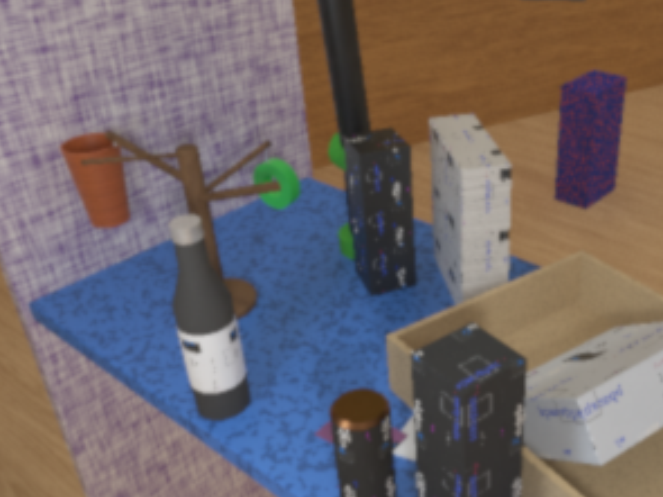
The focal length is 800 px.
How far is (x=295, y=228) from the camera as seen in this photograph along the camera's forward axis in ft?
4.160

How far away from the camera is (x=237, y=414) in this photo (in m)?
0.899

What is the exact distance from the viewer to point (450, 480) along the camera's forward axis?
66.6 cm

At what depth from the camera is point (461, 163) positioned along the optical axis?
92.2 centimetres

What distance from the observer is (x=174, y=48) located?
117.7 cm

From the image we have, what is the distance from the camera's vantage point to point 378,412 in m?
0.679

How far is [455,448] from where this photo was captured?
0.640 meters

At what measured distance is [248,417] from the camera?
2.937 feet
